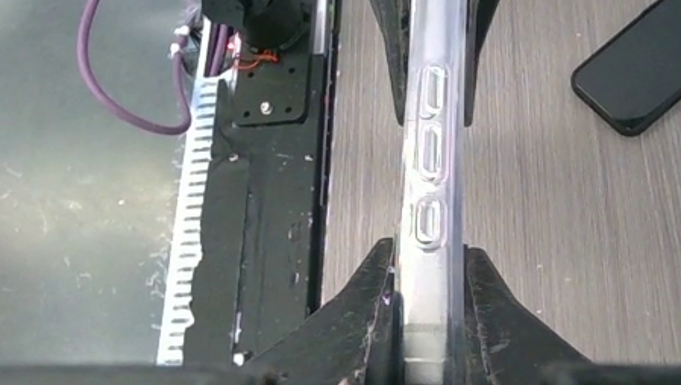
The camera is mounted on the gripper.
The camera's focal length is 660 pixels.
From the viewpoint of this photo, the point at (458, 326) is 106 mm away.
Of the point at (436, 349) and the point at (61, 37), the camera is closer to the point at (436, 349).
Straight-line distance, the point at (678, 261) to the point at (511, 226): 127 mm.
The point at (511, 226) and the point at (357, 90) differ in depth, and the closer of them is the point at (511, 226).
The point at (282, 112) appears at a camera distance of 596 mm.
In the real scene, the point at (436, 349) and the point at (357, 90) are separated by 502 mm, point to point.
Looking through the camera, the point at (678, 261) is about 450 mm away.
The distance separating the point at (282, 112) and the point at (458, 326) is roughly 503 mm.
